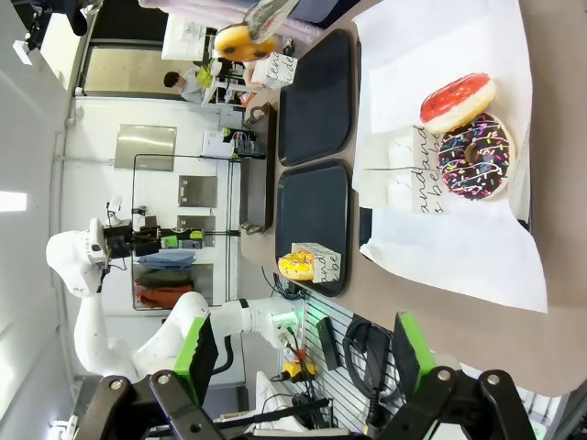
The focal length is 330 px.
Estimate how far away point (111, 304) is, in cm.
391.4
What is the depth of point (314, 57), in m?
0.705
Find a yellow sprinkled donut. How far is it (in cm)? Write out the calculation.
Pixel: (296, 266)
Edges: (296, 253), (296, 280)
Size in pixels = 280 - 253 = 27 px
True size ≈ 5.3 cm
Depth = focal length * true size / size in pixels = 330 * 5.3 / 27 = 64.8 cm
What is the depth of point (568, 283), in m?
0.239
